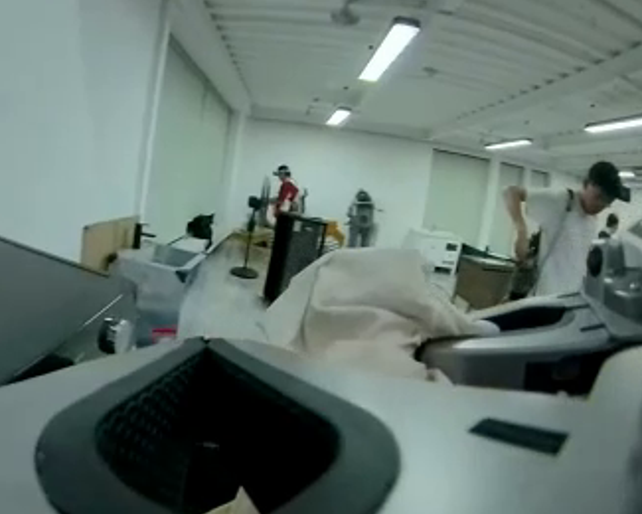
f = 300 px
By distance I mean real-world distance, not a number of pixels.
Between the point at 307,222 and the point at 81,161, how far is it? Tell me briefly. About 7.6 feet apart.
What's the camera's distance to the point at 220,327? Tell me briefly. 8.9 feet or so.
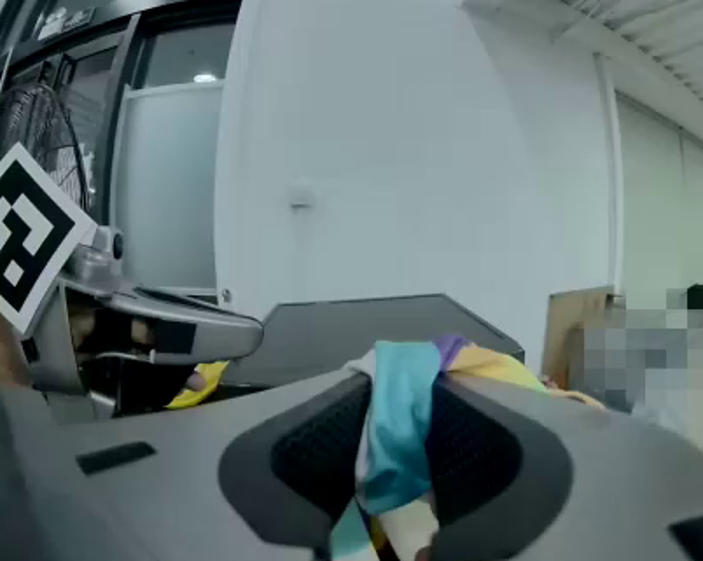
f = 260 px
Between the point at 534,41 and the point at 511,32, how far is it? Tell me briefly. About 0.6 feet apart.
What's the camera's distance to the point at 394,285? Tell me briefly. 4.0 feet or so.
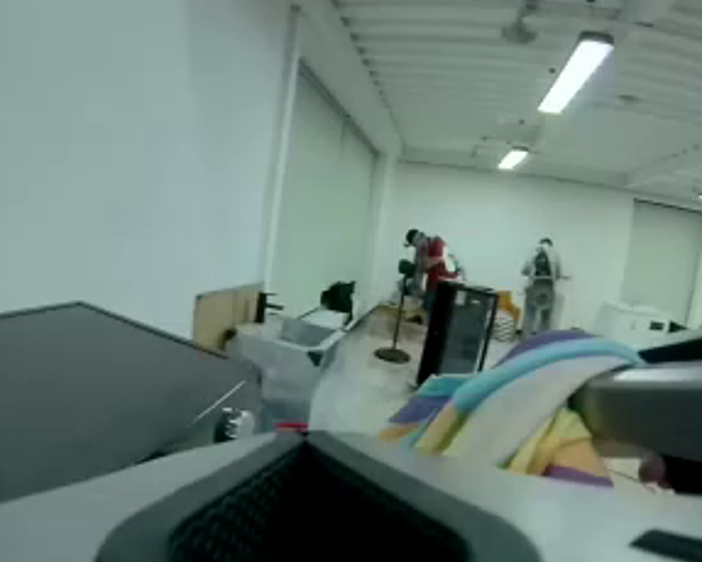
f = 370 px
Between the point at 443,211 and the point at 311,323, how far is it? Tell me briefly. About 12.8 feet apart.
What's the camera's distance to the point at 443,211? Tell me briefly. 18.0 feet or so.
